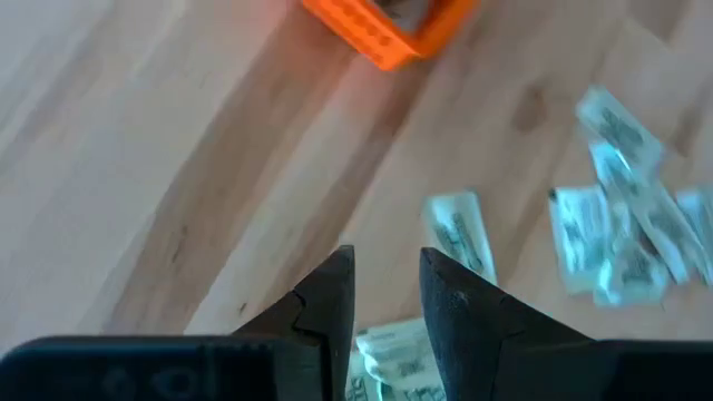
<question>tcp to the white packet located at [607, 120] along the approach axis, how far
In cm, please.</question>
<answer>About 14.2 cm</answer>
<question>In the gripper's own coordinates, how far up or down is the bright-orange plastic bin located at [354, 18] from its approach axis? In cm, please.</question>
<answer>8.0 cm up</answer>
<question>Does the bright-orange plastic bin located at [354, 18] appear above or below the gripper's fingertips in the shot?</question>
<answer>Above</answer>
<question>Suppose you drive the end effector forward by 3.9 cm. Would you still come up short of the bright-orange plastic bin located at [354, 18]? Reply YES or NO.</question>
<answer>YES</answer>
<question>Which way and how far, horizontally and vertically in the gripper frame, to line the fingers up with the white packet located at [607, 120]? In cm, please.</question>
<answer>15.1 cm to the right, 2.7 cm up</answer>
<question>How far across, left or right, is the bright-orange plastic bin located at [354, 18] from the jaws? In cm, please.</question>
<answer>1.2 cm to the left</answer>
